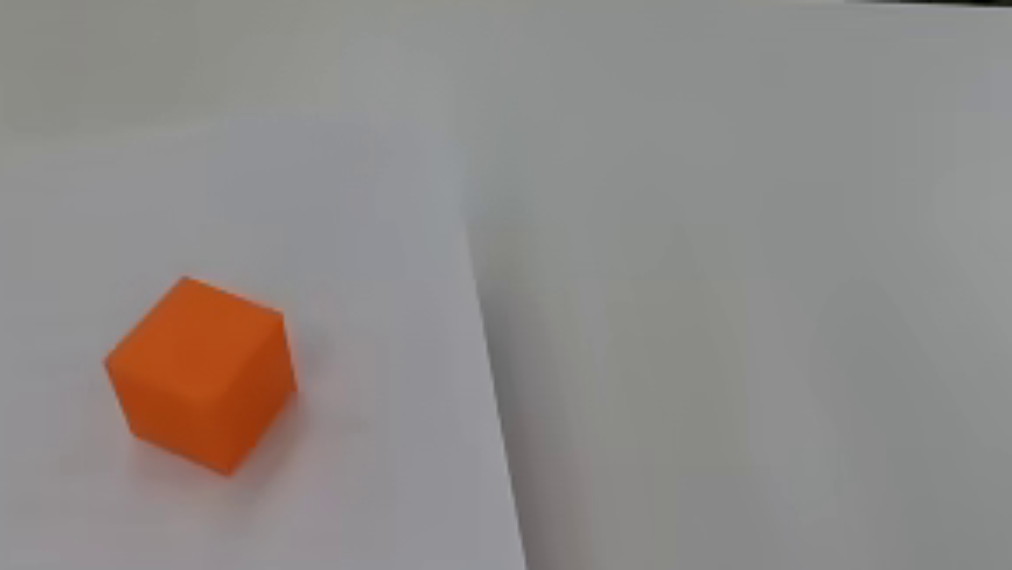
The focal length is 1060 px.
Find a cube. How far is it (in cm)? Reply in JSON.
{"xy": [201, 372], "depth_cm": 32.9}
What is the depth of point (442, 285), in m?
0.403
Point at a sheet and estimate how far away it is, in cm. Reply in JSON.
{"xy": [330, 529], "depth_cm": 33.3}
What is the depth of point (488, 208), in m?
0.562
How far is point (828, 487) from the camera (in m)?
0.445
